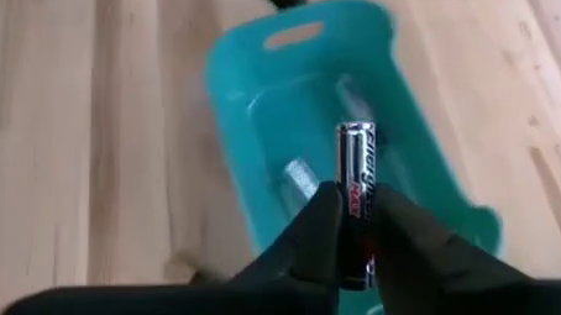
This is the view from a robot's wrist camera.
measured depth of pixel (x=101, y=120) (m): 0.256
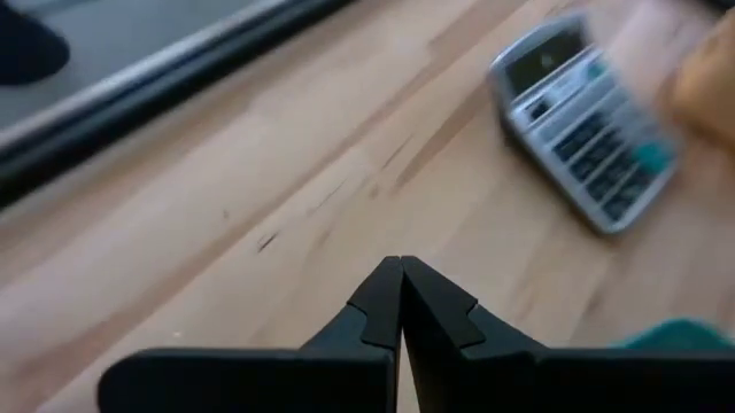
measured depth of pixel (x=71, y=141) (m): 0.208
